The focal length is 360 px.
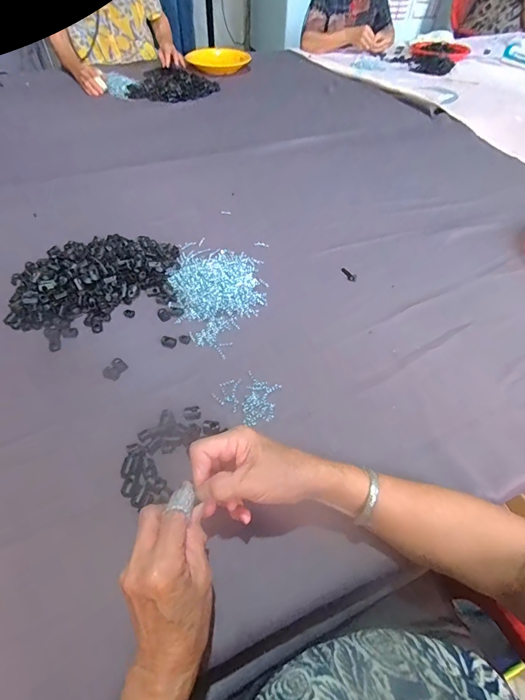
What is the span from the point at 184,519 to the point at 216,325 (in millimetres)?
301

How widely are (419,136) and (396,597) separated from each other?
1.318 m

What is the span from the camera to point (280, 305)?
0.572 metres

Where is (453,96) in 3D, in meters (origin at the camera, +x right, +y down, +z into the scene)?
(0.634, -0.839, 1.193)

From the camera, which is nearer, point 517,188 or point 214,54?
point 517,188

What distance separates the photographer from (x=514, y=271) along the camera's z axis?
2.104ft

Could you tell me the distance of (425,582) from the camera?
418 millimetres

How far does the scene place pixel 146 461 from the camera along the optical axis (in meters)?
0.409

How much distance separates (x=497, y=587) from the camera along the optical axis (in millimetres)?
319

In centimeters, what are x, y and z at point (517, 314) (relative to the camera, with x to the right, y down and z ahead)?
(40.7, -5.7, 57.4)

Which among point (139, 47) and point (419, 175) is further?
point (139, 47)

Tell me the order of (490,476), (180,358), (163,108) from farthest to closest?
(163,108), (180,358), (490,476)

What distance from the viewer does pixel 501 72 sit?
1530mm

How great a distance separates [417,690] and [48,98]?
158.2 cm

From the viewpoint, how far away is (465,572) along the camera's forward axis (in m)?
0.325

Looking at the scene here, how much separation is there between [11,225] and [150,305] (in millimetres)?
504

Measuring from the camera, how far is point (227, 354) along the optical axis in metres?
0.512

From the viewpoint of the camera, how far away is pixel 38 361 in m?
0.496

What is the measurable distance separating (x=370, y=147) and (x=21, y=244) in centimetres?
119.9

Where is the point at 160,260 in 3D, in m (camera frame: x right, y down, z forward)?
(-0.174, -0.152, 0.611)

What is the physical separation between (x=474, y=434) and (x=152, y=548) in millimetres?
387

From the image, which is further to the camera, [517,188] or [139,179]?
[517,188]

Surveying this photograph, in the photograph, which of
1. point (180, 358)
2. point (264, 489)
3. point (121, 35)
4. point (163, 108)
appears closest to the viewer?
point (264, 489)
